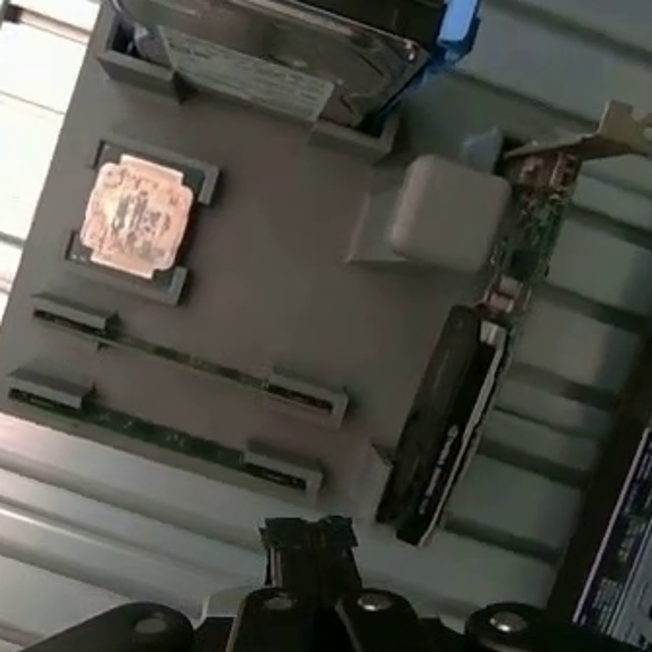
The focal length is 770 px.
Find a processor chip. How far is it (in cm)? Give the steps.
Pixel: (141, 201)
Edges: (120, 269), (153, 163)
Size in the image = sqrt((153 - 120)**2 + (269 - 163)**2) = 111 px
Real size ~ 4.9 cm
Depth = focal length * real size / size in the image = 770 * 4.9 / 111 = 34.0 cm
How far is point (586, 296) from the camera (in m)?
0.363
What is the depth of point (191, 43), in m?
0.258
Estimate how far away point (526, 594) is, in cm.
36.6
